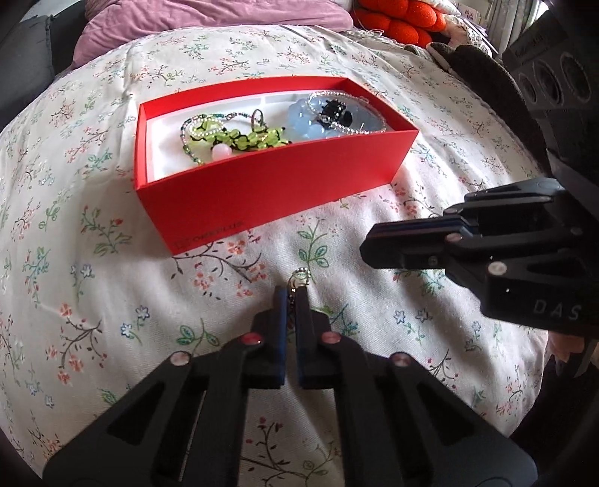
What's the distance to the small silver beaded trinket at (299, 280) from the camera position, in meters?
0.129 meters
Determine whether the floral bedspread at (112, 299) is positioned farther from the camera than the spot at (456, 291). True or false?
false
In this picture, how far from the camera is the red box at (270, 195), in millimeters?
122 millimeters
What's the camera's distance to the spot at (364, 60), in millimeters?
331 millimeters
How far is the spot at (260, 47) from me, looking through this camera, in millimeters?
279 millimeters
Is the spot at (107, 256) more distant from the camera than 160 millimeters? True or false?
false
